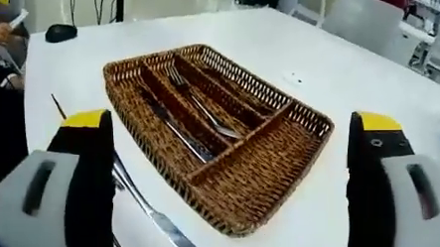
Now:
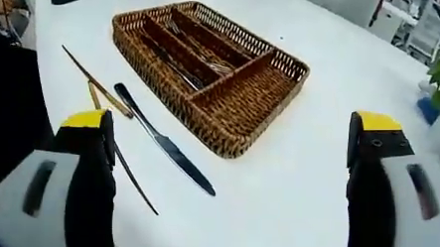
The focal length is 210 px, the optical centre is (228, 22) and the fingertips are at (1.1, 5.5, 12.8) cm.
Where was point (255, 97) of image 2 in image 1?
[270, 162]
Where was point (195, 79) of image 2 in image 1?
[198, 144]
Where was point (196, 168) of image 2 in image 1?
out of view
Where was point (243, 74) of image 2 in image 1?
[256, 136]
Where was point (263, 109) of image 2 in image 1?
[279, 177]
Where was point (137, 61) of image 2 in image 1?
[129, 122]
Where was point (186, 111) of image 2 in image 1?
[185, 190]
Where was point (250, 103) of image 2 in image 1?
[264, 171]
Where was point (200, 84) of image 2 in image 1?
[204, 150]
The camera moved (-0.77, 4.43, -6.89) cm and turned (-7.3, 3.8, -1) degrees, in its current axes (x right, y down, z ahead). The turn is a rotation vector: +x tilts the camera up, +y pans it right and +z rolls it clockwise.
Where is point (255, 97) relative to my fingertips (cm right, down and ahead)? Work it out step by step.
In image 1: (270, 162)
Lens distortion: too large to triangulate
Estimated depth ≈ 35.8 cm
Right of the camera ≈ 4.9 cm
Down from the camera ≈ 13.6 cm
Offset = (right, down, depth) - fingertips = (4.9, 13.6, 35.8) - (1.1, 5.5, 12.8) = (3.8, 8.1, 23.0) cm
Would the fingertips close on that exact spot? no
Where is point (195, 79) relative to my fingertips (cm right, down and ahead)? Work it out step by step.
In image 1: (198, 144)
Lens distortion: too large to triangulate
Estimated depth ≈ 36.4 cm
Right of the camera ≈ -5.9 cm
Down from the camera ≈ 10.4 cm
Offset = (right, down, depth) - fingertips = (-5.9, 10.4, 36.4) - (1.1, 5.5, 12.8) = (-7.0, 4.9, 23.6) cm
Would the fingertips close on that exact spot? no
